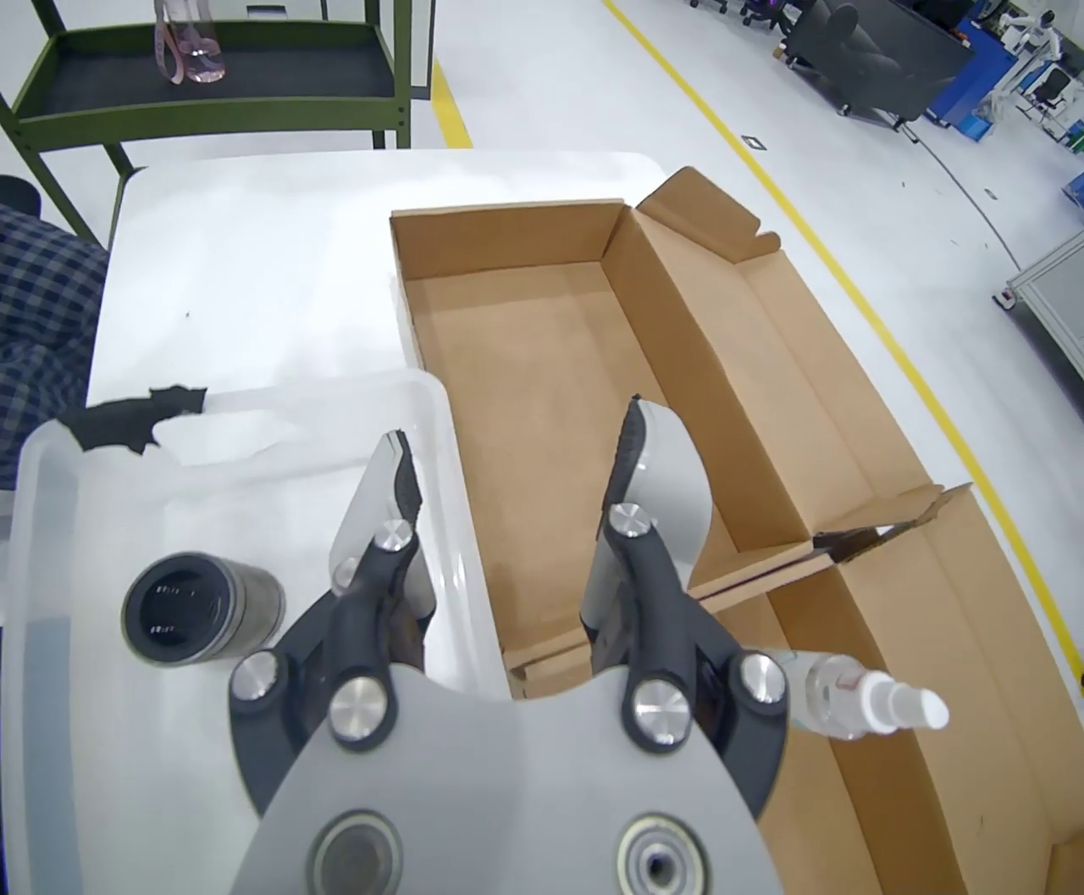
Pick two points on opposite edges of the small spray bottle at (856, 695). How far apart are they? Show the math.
Actual size ~ 3.6 cm
Edges: (851, 740), (860, 662)
Size in the image = sqrt((860 - 851)**2 + (740 - 662)**2) = 79 px
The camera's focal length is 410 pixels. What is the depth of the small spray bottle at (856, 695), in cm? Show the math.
Distance = focal length * actual size / size in the image = 410 * 3.6 / 79 = 18.7 cm
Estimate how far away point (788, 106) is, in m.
2.349
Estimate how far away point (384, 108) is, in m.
0.722
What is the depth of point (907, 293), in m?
1.689
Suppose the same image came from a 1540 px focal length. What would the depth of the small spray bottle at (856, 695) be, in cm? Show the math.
Distance = focal length * actual size / size in the image = 1540 * 3.6 / 79 = 70.2 cm
